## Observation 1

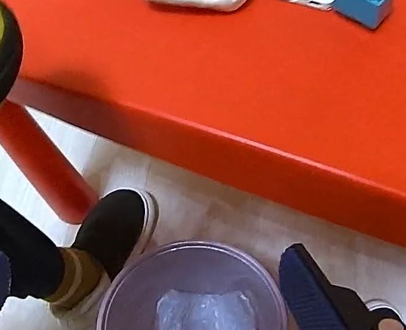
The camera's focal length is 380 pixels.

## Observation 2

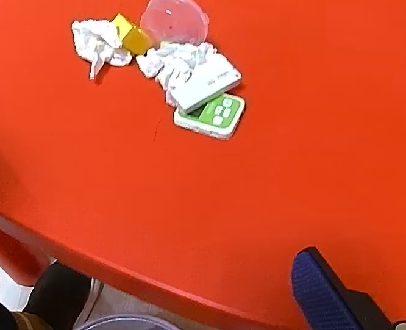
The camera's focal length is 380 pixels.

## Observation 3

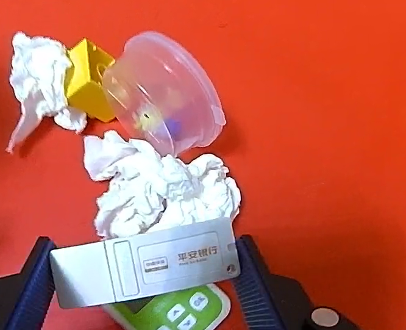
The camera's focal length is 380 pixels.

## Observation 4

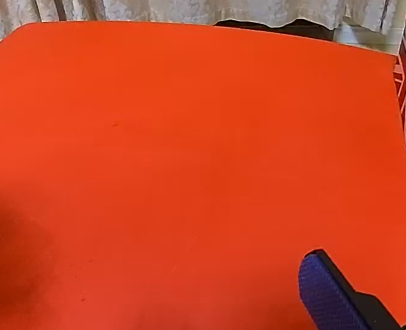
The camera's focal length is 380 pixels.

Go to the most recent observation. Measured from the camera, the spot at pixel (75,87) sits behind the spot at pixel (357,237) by 148 millimeters.
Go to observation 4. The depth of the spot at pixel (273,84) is 438 millimeters.
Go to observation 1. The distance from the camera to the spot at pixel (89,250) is 575 millimeters.
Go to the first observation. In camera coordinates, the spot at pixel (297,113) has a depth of 180 millimeters.
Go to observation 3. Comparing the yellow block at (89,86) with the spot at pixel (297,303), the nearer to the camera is the spot at pixel (297,303).
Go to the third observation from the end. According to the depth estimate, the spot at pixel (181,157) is 262 millimeters from the camera.
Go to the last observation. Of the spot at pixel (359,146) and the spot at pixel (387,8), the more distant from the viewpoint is the spot at pixel (387,8).
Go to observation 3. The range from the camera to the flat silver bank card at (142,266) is 107 millimeters.
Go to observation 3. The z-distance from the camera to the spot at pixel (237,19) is 243 millimeters.
